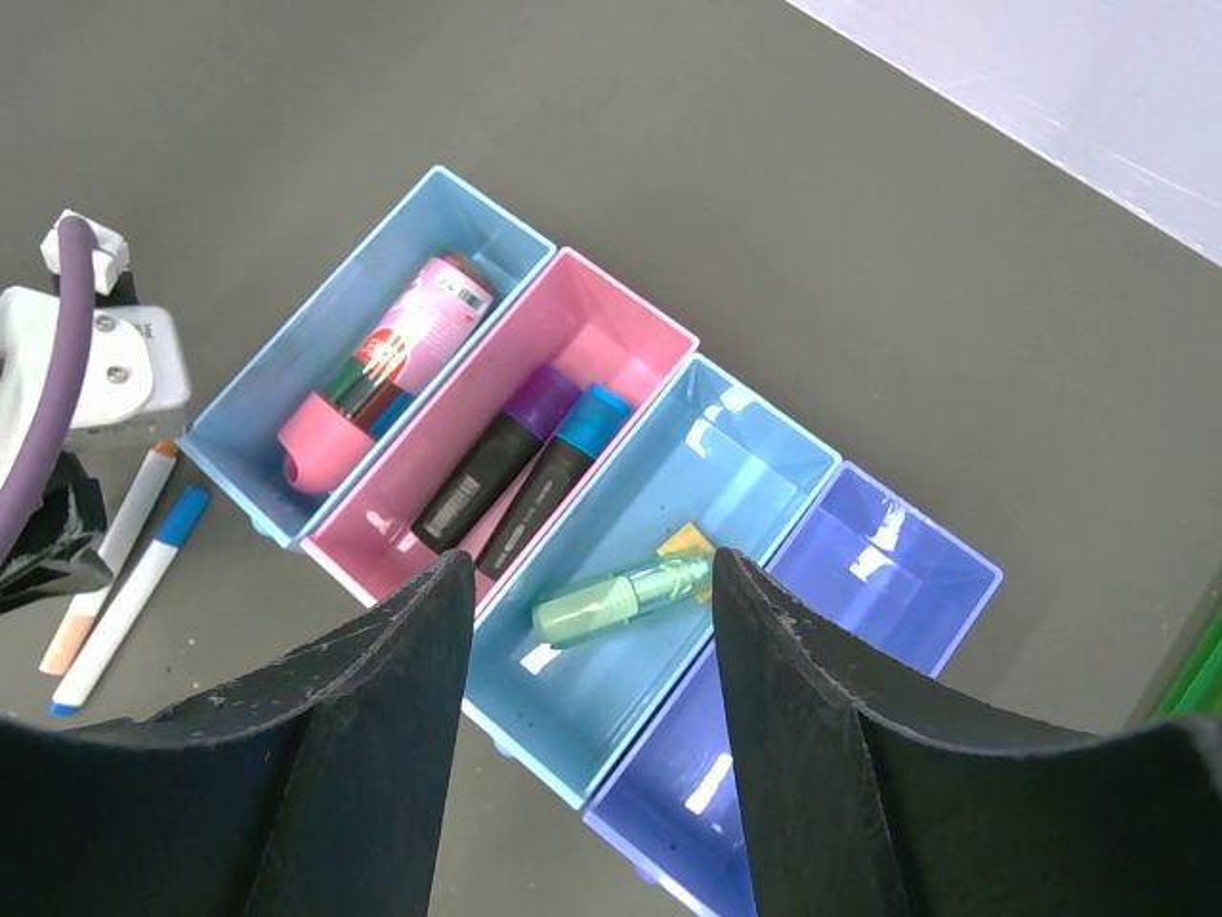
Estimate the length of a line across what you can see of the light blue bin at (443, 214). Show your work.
True size: about 16.7 cm
Edges: (232, 498), (499, 209)
Size in pixels = sqrt((499 - 232)^2 + (498 - 209)^2) = 393 px
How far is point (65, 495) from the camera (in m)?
0.261
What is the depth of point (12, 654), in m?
0.370
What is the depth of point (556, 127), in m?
0.420
